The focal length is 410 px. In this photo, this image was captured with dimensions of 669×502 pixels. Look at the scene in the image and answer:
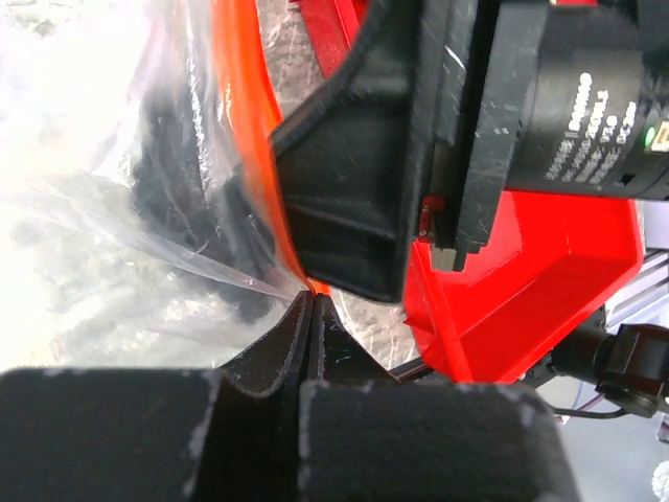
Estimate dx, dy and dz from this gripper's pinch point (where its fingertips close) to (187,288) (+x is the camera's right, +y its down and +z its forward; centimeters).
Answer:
(-10.4, 0.8, 16.1)

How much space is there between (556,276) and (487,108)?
45.0 cm

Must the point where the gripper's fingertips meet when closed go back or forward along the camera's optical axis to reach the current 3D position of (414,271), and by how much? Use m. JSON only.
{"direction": "forward", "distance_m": 0.172}

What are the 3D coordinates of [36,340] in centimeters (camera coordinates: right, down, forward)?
(-19.5, 5.7, 26.6)

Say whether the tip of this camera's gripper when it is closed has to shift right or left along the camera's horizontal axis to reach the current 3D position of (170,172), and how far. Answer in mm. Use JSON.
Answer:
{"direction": "left", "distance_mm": 113}

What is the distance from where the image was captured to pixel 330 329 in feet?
0.346

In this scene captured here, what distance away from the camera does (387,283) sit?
128 millimetres

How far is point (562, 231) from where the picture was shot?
19.77 inches

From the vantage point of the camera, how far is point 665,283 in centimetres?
64.2

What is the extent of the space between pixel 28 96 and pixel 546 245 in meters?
0.515

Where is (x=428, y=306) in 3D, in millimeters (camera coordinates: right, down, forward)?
(76, 42, 327)

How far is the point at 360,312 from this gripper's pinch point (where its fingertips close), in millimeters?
234

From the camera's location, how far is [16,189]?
0.256m

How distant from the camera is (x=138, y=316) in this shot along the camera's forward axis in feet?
0.975

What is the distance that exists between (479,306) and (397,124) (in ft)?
1.242

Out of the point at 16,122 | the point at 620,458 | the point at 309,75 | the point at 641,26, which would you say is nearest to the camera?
the point at 641,26

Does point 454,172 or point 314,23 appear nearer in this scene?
point 454,172

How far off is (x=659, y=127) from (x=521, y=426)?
0.112 metres

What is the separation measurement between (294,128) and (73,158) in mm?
222

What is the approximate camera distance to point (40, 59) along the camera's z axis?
254 millimetres

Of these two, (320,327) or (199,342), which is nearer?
(320,327)

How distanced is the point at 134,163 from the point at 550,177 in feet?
0.881

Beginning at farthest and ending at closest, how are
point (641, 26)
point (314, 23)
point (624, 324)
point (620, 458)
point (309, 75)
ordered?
point (620, 458) > point (624, 324) > point (309, 75) > point (314, 23) > point (641, 26)

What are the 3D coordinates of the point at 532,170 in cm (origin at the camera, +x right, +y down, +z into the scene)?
(5.8, -2.4, 11.9)

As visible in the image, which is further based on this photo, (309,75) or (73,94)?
(309,75)

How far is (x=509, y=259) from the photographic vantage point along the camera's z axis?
465mm

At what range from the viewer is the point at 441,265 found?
12.9 centimetres
